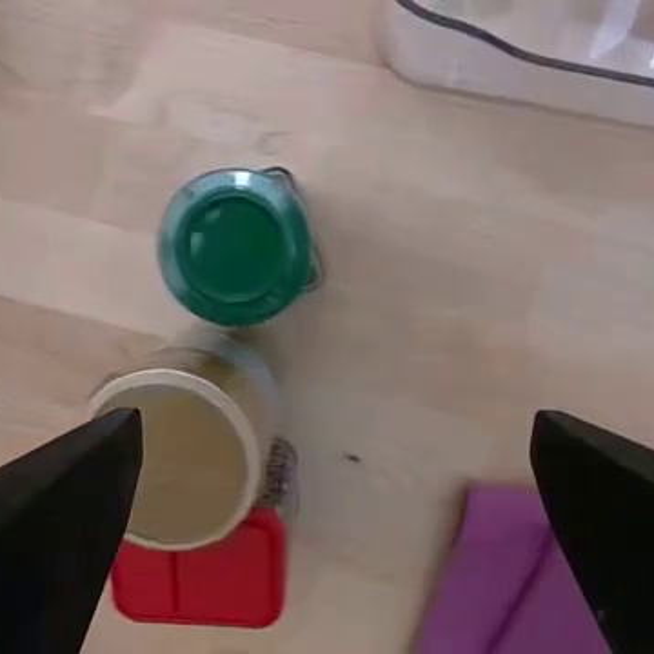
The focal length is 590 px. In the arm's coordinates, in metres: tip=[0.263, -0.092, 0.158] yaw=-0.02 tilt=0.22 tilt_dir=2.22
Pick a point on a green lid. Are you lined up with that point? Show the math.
Green lid: pixel (235, 257)
Going straight down, the gripper lands at: (353, 304)
Offset right in the image ≈ -0.032 m
Offset up in the image ≈ 0.028 m
Image right, in the arm's axes = (cos(yaw), sin(yaw)) = (cos(-0.02), sin(-0.02)) = (1.000, -0.020)
Image up, in the arm's axes = (-sin(yaw), cos(yaw)) = (0.020, 1.000)
Move = offset right * image right + offset up * image up = -0.032 * (1.000, -0.020) + 0.028 * (0.020, 1.000) = (-0.031, 0.029) m
Goal = tip + move = (0.263, -0.092) + (-0.031, 0.029) = (0.232, -0.063) m
Distance to move = sqrt((-0.031)^2 + 0.029^2) = 0.042 m
Lined up (within 0.02 m)? 0.042 >= 0.02, so no
